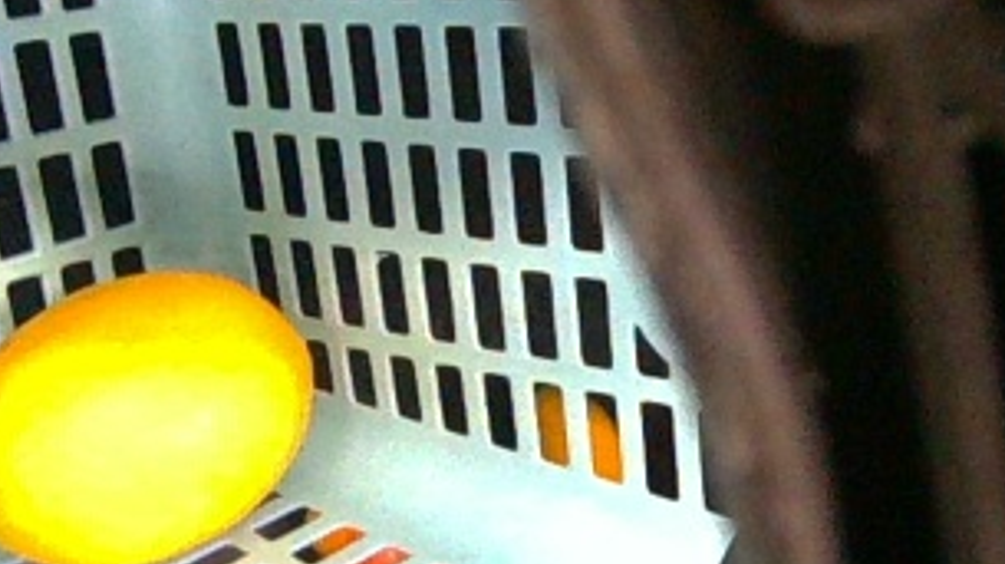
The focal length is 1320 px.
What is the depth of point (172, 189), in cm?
33.6
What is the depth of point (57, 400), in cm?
28.6
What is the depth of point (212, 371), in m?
0.304
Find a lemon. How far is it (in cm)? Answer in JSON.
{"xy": [130, 417], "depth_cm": 29.1}
